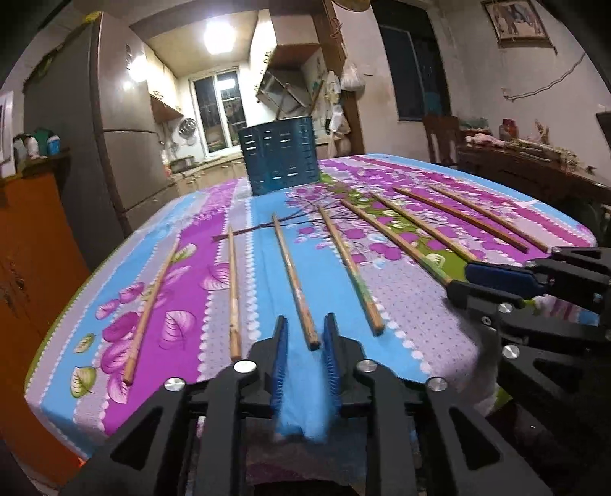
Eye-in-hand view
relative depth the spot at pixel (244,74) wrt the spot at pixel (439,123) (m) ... 1.18
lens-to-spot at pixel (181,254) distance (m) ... 0.28
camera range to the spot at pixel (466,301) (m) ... 0.11
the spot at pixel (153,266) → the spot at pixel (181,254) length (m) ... 0.04
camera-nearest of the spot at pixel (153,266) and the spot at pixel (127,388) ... spot at pixel (127,388)
